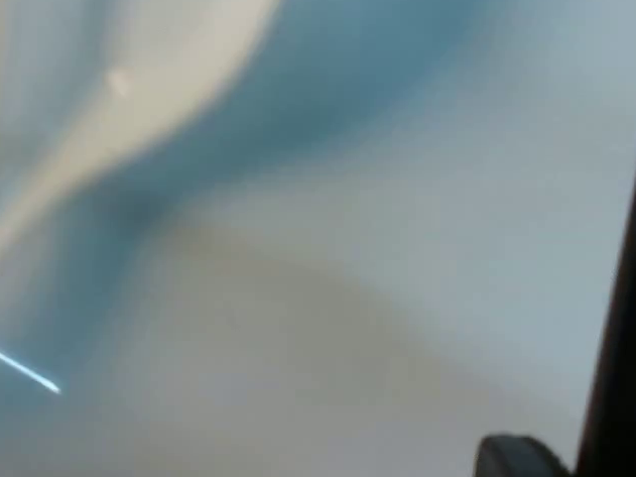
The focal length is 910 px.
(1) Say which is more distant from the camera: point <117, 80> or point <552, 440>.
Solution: Comparing point <117, 80> with point <552, 440>, the object at greater depth is point <552, 440>.
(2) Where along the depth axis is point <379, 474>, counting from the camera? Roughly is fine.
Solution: In camera coordinates, point <379, 474> has a depth of 202 millimetres.
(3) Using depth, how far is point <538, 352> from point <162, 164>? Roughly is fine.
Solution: Taking depth into account, point <538, 352> and point <162, 164> are 86 millimetres apart.
